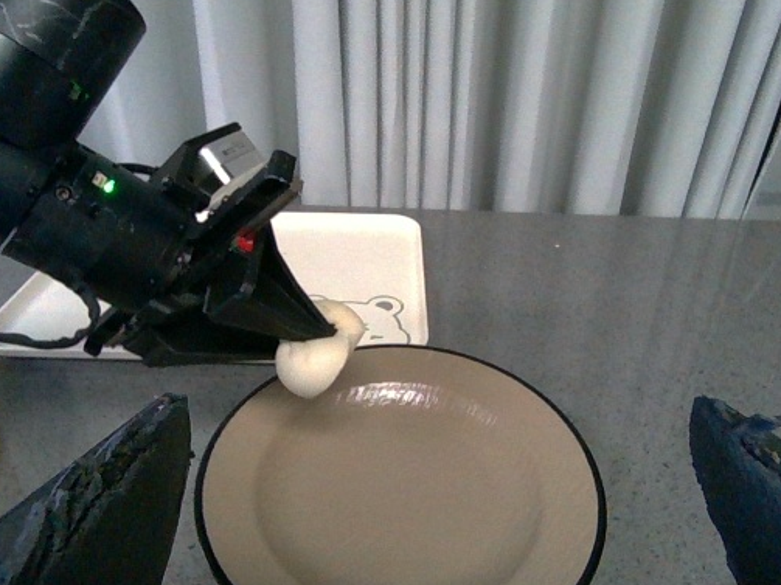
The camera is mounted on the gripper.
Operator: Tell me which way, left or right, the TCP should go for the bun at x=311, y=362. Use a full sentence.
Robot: With the gripper as reference, the bun at x=311, y=362 sits to the left.
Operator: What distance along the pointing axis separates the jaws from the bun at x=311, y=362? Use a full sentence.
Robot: Only counting the approach direction, the bun at x=311, y=362 is forward of the fingertip plane by 7.9 in.
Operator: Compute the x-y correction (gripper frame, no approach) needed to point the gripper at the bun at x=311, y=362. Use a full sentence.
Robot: Aligning the claw with the bun at x=311, y=362 in gripper coordinates takes 1.8 in left and 5.7 in down.
